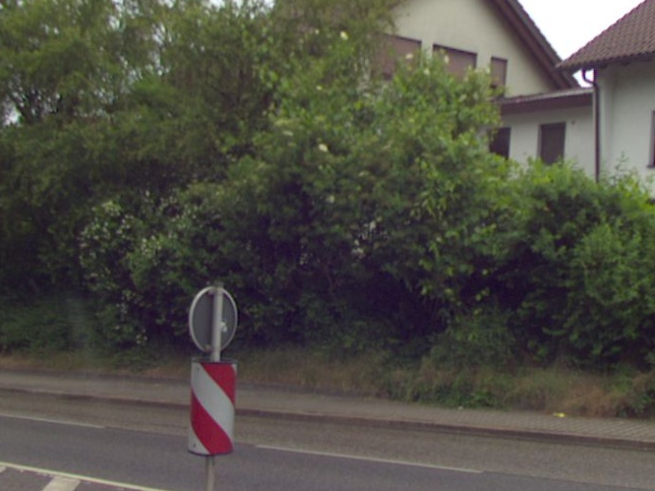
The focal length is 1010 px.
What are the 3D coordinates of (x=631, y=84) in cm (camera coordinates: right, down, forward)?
(758, -391, 2590)

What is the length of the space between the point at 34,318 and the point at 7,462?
14.9 metres

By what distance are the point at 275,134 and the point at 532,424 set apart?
297 inches

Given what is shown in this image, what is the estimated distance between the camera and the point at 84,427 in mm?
13629

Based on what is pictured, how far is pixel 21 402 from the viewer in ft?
61.9

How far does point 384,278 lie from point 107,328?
6779 mm

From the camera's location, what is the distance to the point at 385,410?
52.0 ft

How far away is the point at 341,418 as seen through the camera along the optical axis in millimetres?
15010

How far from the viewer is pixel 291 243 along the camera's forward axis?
58.6ft

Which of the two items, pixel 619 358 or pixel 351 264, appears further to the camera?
pixel 351 264

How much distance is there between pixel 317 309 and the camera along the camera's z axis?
1832cm

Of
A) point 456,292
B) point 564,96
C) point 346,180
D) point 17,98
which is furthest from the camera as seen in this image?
point 564,96

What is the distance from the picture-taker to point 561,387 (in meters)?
14.9

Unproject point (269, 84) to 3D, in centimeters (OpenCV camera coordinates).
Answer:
(-112, -289, 1896)

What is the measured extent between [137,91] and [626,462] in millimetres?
14471

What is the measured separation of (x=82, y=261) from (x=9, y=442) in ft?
33.6

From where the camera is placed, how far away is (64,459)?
10.2 metres

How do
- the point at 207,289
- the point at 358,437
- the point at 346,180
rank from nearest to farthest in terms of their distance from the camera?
1. the point at 358,437
2. the point at 346,180
3. the point at 207,289

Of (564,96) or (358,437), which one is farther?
(564,96)

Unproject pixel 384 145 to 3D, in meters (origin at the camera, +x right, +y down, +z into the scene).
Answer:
(1.02, -1.75, 18.48)

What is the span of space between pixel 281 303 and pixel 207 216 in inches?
85.7

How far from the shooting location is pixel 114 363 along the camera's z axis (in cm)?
2152
